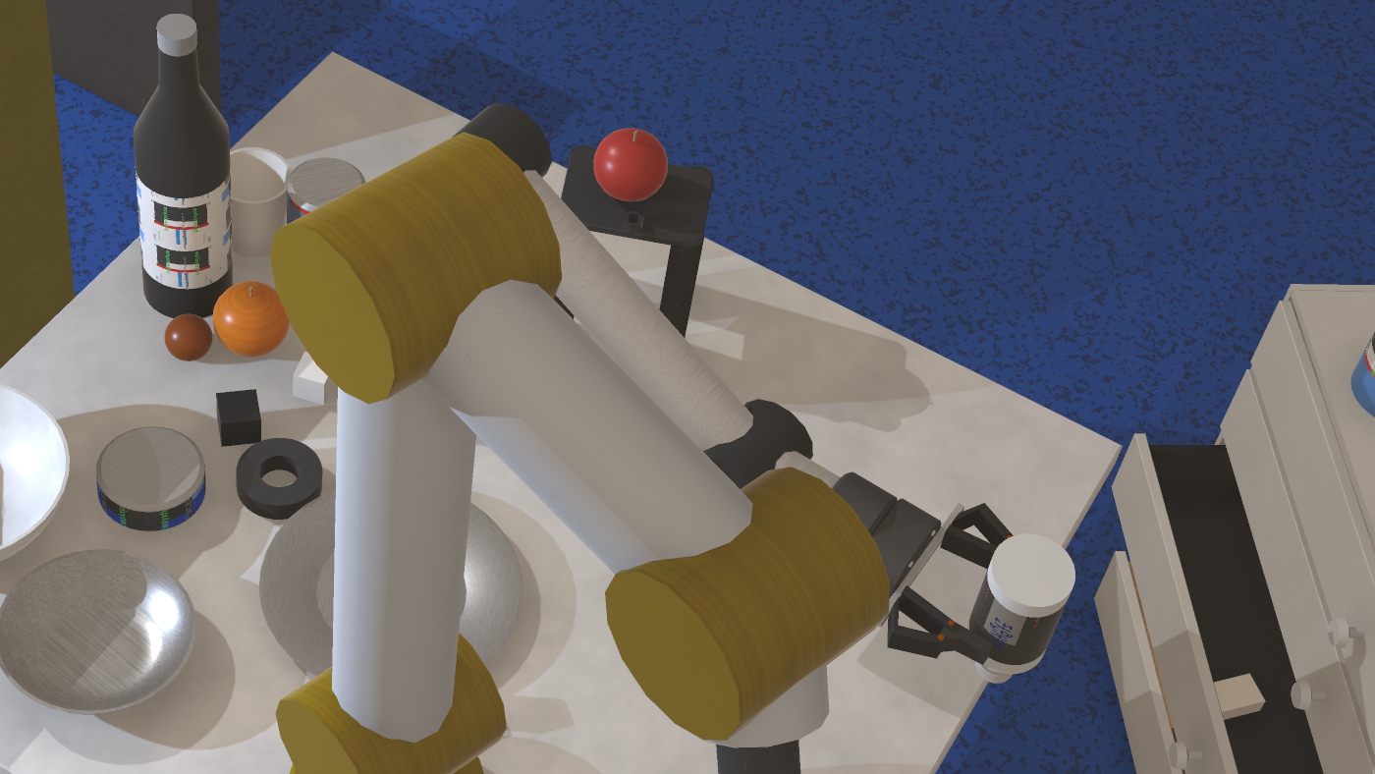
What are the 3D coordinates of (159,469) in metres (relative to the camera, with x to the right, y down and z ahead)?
(-0.419, 0.065, 1.928)

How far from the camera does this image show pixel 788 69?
131.11 inches

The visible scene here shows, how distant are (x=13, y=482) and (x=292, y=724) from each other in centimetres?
39.8

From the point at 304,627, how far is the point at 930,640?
1.589 feet

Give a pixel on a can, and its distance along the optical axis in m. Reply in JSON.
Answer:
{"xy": [150, 478], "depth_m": 1.921}

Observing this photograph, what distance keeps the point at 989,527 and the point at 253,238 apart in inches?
27.43

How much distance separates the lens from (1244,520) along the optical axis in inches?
103.58

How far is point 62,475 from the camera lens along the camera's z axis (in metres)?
1.90

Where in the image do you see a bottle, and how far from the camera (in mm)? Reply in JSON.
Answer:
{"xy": [1020, 603], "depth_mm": 1741}

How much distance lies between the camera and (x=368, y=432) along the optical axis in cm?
140.2

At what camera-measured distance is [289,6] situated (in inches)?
129.25

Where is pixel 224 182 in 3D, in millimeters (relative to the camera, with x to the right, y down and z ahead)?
(-377, -167, 1978)

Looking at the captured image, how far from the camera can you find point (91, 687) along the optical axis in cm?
183.0

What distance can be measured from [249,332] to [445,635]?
0.53 meters

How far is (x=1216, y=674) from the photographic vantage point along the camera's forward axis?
8.187ft

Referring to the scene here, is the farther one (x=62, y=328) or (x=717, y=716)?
(x=62, y=328)

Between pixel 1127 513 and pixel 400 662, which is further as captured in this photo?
pixel 1127 513

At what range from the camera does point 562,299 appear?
1.85m

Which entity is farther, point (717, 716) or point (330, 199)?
point (330, 199)
